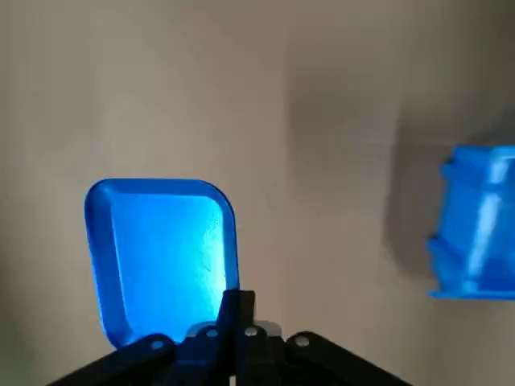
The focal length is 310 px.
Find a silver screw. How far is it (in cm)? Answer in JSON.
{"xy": [302, 342], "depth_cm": 10.2}
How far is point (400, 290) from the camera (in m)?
0.38
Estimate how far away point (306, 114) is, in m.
0.33
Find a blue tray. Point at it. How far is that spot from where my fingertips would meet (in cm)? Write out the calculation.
Where the fingertips would meet: pixel (241, 303), depth ≈ 15.6 cm
Blue tray: pixel (162, 235), depth ≈ 17.3 cm
Forward = object depth − fingertip depth = 17.3 − 15.6 = 1.7 cm
Right of the fingertips ≈ -4.5 cm
Down from the fingertips ≈ -3.2 cm
Total distance = √(forward² + right² + down²) = √(1.7² + (-4.5)² + (-3.2)²) = 5.8 cm
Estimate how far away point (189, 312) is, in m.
0.18
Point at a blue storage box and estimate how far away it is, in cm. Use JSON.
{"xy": [472, 247], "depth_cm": 28.2}
